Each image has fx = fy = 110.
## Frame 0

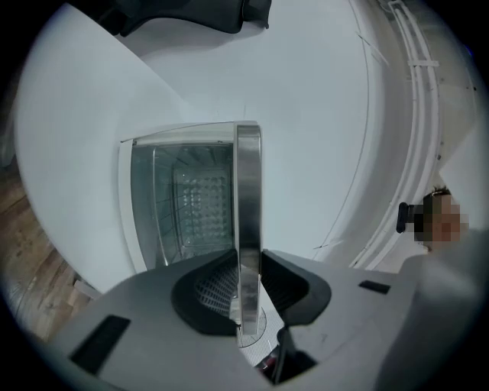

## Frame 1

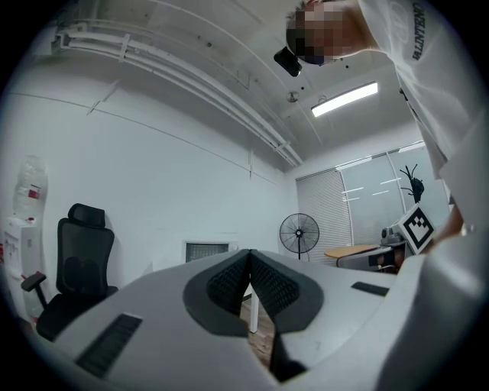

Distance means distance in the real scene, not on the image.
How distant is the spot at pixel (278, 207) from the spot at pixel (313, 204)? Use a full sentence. The spot at pixel (313, 204) and the spot at pixel (278, 207) sit about 0.793m from each other.
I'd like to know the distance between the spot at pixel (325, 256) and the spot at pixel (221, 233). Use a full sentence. A string stretched from the spot at pixel (325, 256) to the spot at pixel (221, 233) would measure 2.077m.
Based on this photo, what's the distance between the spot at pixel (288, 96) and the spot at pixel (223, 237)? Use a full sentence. The straight-line distance between the spot at pixel (288, 96) and the spot at pixel (223, 237) is 2.206m.
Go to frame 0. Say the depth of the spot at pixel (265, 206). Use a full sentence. The distance between the camera and the spot at pixel (265, 206) comes out to 0.787m.
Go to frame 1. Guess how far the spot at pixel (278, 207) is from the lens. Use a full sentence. The camera is separated from the spot at pixel (278, 207) by 2.443m.
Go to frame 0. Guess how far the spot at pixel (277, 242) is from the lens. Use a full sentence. The estimated depth of the spot at pixel (277, 242) from the camera is 0.991m.
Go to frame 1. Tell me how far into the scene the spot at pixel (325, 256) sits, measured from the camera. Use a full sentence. The photo places the spot at pixel (325, 256) at a depth of 1.863m.
